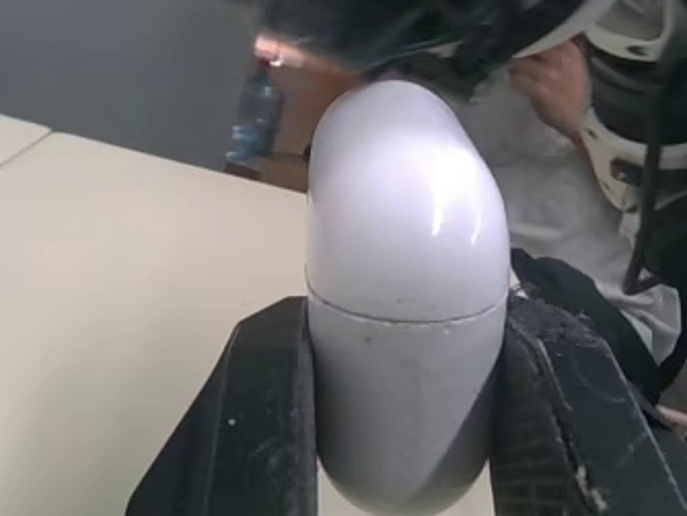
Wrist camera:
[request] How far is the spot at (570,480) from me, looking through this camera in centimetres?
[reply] 6.3 centimeters
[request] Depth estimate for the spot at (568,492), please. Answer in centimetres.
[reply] 6.3 centimeters
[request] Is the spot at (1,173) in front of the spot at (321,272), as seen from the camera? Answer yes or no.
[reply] no
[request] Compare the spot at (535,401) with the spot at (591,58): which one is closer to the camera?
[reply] the spot at (535,401)
